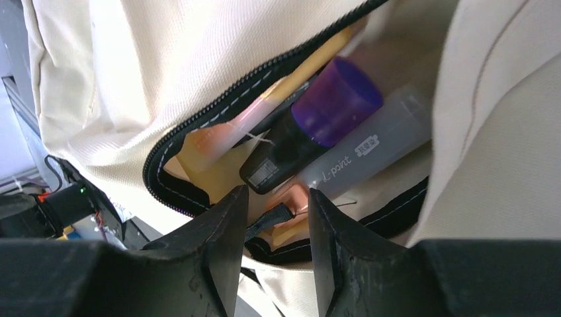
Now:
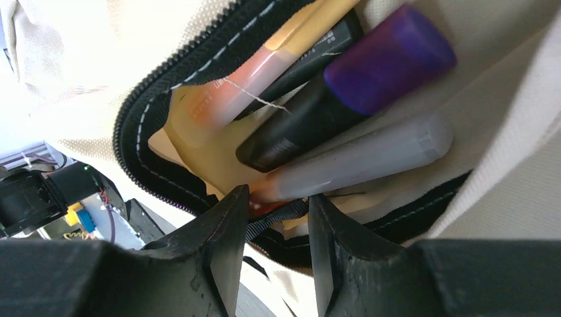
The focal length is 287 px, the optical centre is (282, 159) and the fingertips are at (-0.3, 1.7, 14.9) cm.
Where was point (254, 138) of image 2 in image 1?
[247, 163]
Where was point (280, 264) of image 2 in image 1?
[271, 269]
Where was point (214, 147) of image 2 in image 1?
[214, 170]
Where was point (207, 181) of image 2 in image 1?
[210, 194]
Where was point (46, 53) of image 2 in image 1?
[66, 91]
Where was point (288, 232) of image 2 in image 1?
[274, 240]
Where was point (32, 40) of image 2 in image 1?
[54, 80]
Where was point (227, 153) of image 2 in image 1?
[225, 176]
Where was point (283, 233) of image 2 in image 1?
[269, 242]
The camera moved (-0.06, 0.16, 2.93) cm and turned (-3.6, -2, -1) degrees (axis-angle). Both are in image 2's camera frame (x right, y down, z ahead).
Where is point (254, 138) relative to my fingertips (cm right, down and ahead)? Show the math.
In image 1: (247, 163)
Lens distortion: small
With the camera's turn undone = (247, 163) rotated by (3.6, 2, 1) degrees = (257, 144)
Shift in y = 144 - 138 = 6 px, too small to triangulate
Depth ~ 13.5 cm
Right of the camera = (x - centre x) * depth / focal length = (254 - 282) * 13.5 / 287 = -1.3 cm
Down from the camera = (y - centre y) * depth / focal length = (138 - 159) * 13.5 / 287 = -1.0 cm
From the fingertips = (right, down, depth) - fingertips = (-1.3, -1.0, 13.5) - (-0.3, 1.7, 14.9) = (-1.0, -2.7, -1.4) cm
Between the fingers? no
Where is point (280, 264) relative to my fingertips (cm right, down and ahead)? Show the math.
In image 1: (271, 269)
Lens distortion: small
With the camera's turn undone = (271, 269) rotated by (3.6, 2, 1) degrees = (279, 249)
Shift in y = 249 - 264 = -15 px
Pixels from centre = 249 - 159 = 90 px
Depth = (focal length * move down - pixels from centre * move ahead) / shift = (287 * 0.16 - 90 * 2.93) / (-15) = (45.92 - 263.7) / (-15) = -217.78 / (-15) = 14.5 cm
Right of the camera = (x - centre x) * depth / focal length = (280 - 282) * 14.5 / 287 = -0.1 cm
Down from the camera = (y - centre y) * depth / focal length = (264 - 159) * 14.5 / 287 = 5.3 cm
From the fingertips = (right, down, depth) - fingertips = (-0.1, 5.3, 14.5) - (-0.3, 1.7, 14.9) = (0.2, 3.6, -0.4) cm
Between the fingers? no
